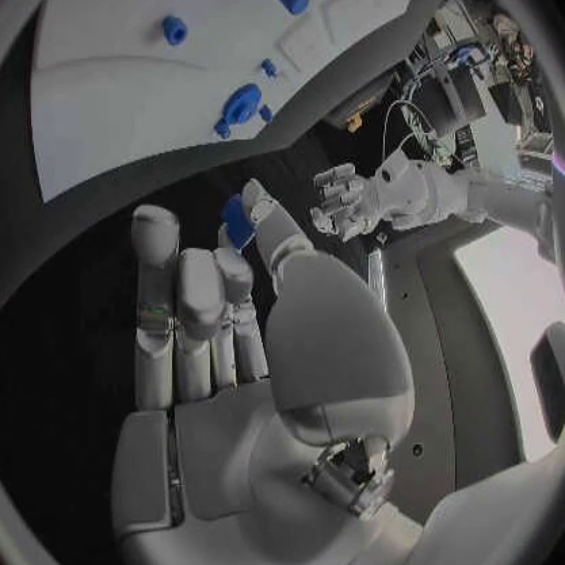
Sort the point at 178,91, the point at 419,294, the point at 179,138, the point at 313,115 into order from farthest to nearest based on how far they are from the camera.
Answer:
the point at 419,294, the point at 313,115, the point at 179,138, the point at 178,91

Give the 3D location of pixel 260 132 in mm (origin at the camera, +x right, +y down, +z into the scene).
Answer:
(-48, -291, 380)

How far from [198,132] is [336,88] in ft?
1.429

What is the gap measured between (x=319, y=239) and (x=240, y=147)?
3.822 feet

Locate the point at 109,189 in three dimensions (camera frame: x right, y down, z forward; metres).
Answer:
(-0.208, -0.090, 0.145)

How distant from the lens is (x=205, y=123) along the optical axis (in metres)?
0.196

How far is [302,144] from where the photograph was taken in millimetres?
1798

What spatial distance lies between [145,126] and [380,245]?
310.0 centimetres

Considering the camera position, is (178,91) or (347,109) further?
(347,109)

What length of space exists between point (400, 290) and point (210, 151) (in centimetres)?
216.6

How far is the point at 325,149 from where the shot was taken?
2.534 metres

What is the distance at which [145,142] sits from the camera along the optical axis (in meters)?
0.139

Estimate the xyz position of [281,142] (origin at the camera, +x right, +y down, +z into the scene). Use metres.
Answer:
(0.001, -0.410, 0.593)

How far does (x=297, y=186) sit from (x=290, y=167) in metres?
0.148

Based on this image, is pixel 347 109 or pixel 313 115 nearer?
pixel 313 115

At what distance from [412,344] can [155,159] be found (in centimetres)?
184.2

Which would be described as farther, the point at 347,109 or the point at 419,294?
the point at 419,294

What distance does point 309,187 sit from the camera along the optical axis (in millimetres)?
1620

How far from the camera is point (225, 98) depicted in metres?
0.177

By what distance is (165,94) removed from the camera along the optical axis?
108 mm

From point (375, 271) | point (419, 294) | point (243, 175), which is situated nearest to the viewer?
point (243, 175)

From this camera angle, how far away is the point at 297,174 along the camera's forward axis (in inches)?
58.14

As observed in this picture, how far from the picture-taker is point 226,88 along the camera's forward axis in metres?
0.162
